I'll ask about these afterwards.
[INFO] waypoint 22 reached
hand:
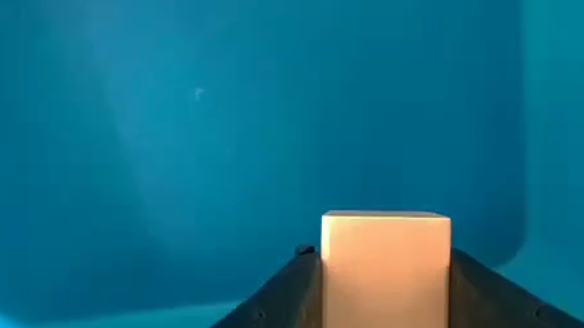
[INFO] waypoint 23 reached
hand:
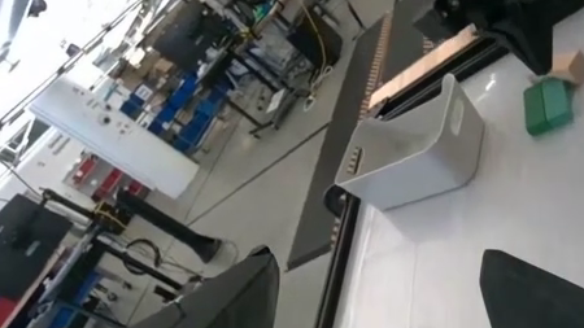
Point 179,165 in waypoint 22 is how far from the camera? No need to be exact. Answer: Around 16 cm.
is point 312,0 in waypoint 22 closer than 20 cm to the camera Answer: yes
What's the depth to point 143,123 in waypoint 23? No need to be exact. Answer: Close to 552 cm.
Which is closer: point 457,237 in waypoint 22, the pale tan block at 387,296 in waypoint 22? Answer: The pale tan block at 387,296 in waypoint 22 is the nearer one.
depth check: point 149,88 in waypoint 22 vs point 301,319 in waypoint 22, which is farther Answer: Point 149,88 in waypoint 22 is farther.
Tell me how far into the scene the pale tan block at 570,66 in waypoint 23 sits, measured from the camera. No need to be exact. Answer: Roughly 44 cm.
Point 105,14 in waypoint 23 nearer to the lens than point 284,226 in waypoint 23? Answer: no
